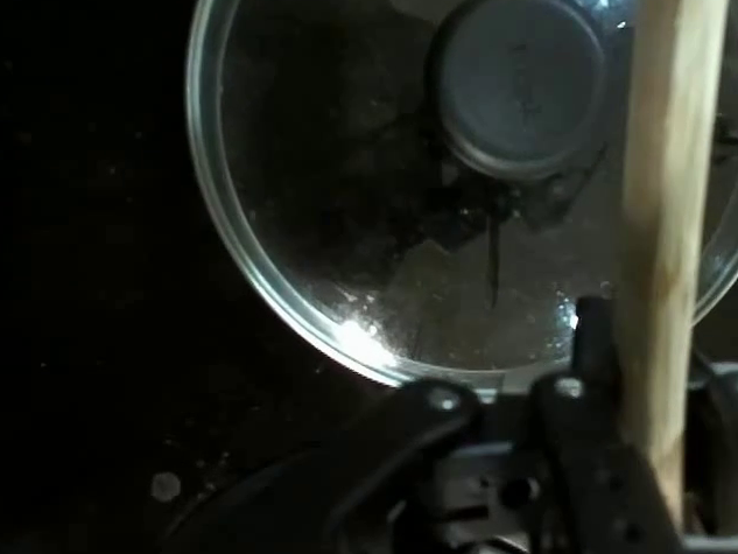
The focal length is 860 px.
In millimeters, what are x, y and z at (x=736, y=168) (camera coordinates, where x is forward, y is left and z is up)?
(290, -130, 38)

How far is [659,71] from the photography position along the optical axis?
0.12 metres

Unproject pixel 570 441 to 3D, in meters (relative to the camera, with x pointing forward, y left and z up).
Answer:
(0.106, -0.026, -0.021)

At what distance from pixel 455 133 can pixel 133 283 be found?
150 mm

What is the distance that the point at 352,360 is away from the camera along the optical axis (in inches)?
11.67

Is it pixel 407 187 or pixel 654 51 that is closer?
pixel 654 51

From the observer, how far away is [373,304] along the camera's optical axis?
0.31 metres

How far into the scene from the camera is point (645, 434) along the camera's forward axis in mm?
132

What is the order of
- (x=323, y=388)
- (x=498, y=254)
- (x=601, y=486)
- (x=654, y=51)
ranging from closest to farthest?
(x=601, y=486) → (x=654, y=51) → (x=498, y=254) → (x=323, y=388)

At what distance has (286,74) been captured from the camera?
305mm

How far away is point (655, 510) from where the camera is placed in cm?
9.0

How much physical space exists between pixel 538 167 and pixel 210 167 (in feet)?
0.39

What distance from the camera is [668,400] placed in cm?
13.1

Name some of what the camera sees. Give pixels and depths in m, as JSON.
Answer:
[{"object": "stick", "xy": [676, 120], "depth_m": 0.117}]

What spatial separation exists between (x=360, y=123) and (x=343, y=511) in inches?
8.66

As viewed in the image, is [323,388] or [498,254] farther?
[323,388]

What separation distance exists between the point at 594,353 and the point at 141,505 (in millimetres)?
243

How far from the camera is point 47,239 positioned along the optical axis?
329 mm
